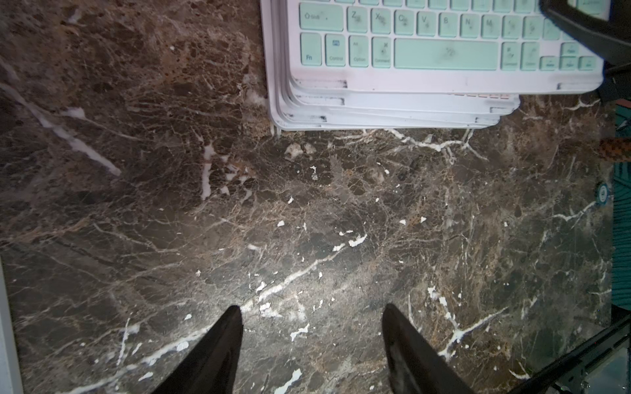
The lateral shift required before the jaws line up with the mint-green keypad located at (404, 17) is 70 mm to the right.
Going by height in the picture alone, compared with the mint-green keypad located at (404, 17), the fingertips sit lower.
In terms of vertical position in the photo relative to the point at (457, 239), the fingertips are further down.
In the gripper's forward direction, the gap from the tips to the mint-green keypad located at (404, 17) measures 138 mm.
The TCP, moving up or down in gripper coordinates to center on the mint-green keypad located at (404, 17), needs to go 122 mm up.
